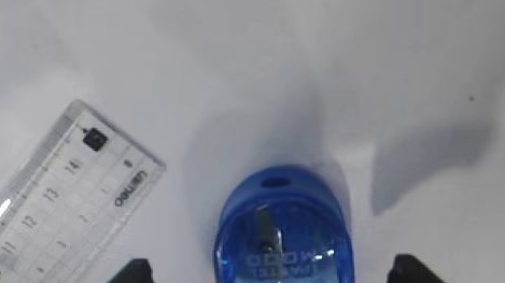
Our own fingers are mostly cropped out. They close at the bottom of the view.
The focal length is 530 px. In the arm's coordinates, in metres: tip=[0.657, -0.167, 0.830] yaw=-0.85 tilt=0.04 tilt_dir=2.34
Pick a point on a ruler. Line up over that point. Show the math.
Ruler: at (56, 216)
Where the gripper would land: (268, 241)
Error right in the image: about -0.060 m
Error up in the image: about -0.003 m
Image right, in the arm's axes = (cos(yaw), sin(yaw)) = (cos(-0.85), sin(-0.85)) = (0.660, -0.751)
Image up, in the arm's axes = (-sin(yaw), cos(yaw)) = (0.751, 0.660)
Move = error right * image right + error up * image up = -0.060 * (0.660, -0.751) + (-0.003) * (0.751, 0.660) = (-0.042, 0.043) m
Target = tip + move = (0.657, -0.167) + (-0.042, 0.043) = (0.615, -0.124) m
Length of the move = sqrt((-0.042)^2 + 0.043^2) = 0.060 m
Already lined up (within 0.02 m)? 0.060 >= 0.02, so no
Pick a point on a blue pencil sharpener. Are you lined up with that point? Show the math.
Blue pencil sharpener: at (283, 257)
Where the gripper would land: (268, 241)
Error right in the image: about 0.004 m
Error up in the image: about -0.005 m
Image right, in the arm's axes = (cos(yaw), sin(yaw)) = (cos(-0.85), sin(-0.85)) = (0.660, -0.751)
Image up, in the arm's axes = (-sin(yaw), cos(yaw)) = (0.751, 0.660)
Move = error right * image right + error up * image up = 0.004 * (0.660, -0.751) + (-0.005) * (0.751, 0.660) = (-0.001, -0.006) m
Target = tip + move = (0.657, -0.167) + (-0.001, -0.006) = (0.656, -0.173) m
Length of the move = sqrt((-0.001)^2 + (-0.006)^2) = 0.006 m
Lined up (within 0.02 m)? 0.006 < 0.02, so yes
